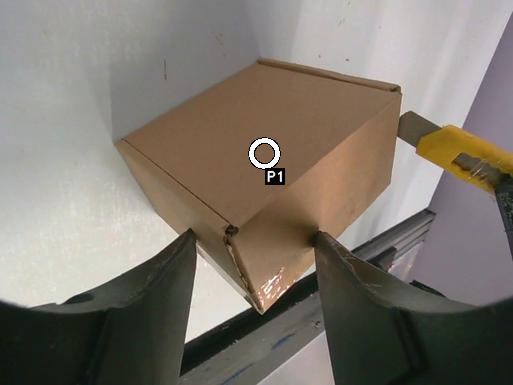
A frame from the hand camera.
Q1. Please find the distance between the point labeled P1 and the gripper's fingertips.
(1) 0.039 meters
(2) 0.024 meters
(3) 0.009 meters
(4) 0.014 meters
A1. 1

